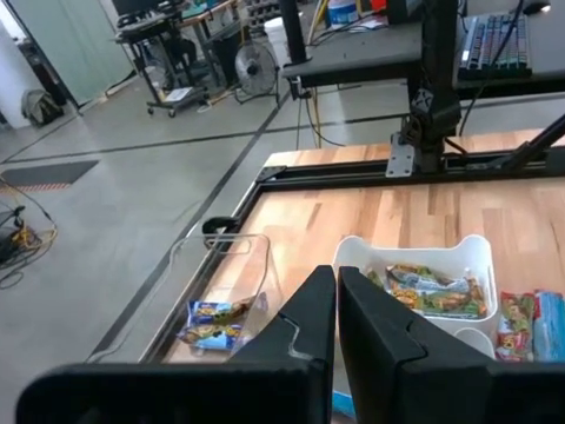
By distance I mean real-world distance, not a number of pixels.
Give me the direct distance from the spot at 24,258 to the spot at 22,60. roughly 3.53m
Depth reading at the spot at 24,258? roughly 2.79m
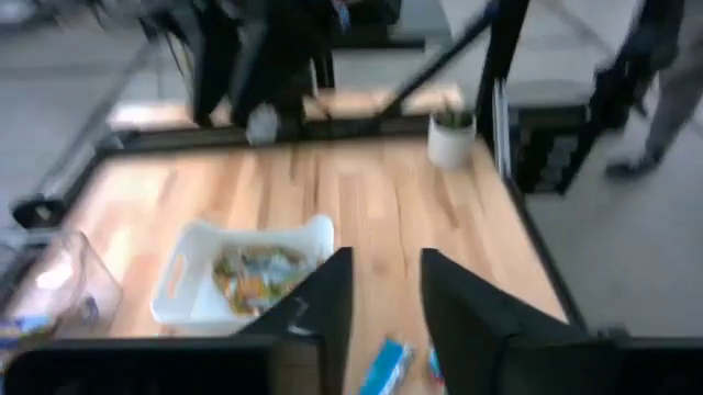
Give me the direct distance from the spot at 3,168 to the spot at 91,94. roughly 0.76m
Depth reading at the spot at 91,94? roughly 2.51m
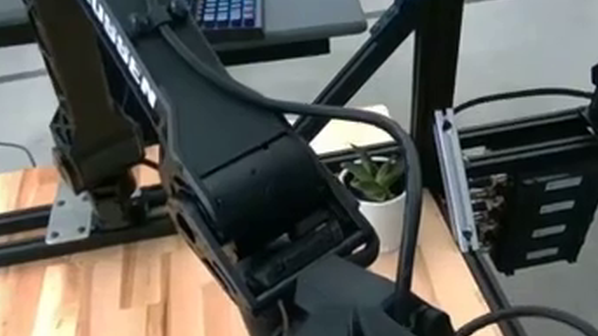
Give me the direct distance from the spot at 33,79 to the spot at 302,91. roughly 1.37m
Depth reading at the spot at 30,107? roughly 2.54m
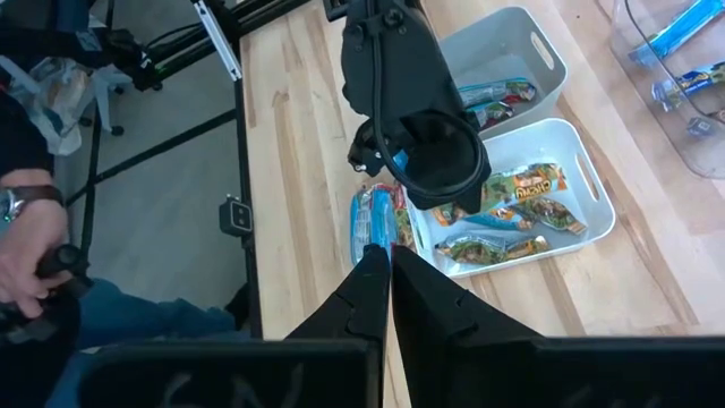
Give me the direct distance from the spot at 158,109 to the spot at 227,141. roughly 0.66m
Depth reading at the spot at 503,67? roughly 0.51m
